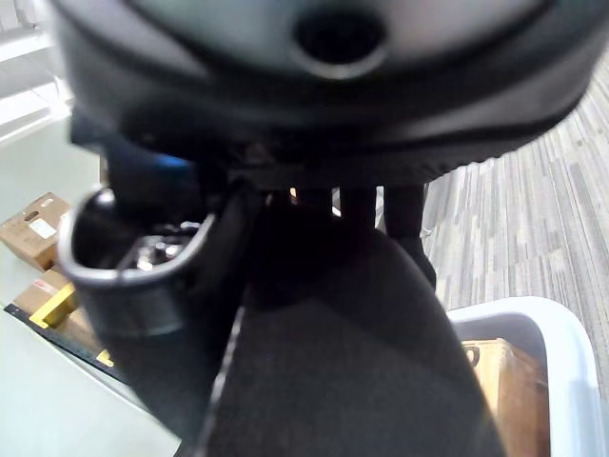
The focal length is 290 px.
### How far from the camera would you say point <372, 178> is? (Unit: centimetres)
6.2 centimetres

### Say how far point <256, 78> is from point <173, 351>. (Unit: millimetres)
51 millimetres

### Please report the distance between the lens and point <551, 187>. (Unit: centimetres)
94.8 centimetres

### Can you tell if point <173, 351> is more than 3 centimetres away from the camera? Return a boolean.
true

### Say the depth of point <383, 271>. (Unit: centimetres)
6.6 centimetres

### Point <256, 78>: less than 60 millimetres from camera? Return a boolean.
true

